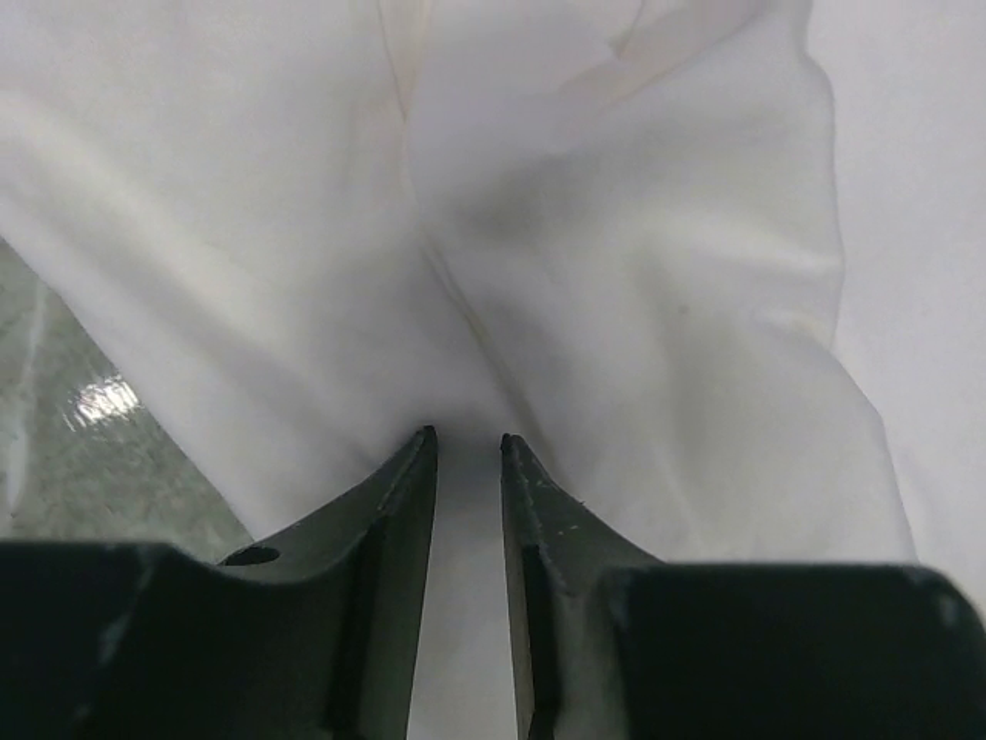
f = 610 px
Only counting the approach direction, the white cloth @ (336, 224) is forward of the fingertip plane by 3.4 centimetres.
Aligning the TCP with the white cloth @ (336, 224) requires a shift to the left.
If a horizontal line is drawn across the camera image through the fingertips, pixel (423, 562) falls below it.
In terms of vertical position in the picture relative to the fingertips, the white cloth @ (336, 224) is further up.
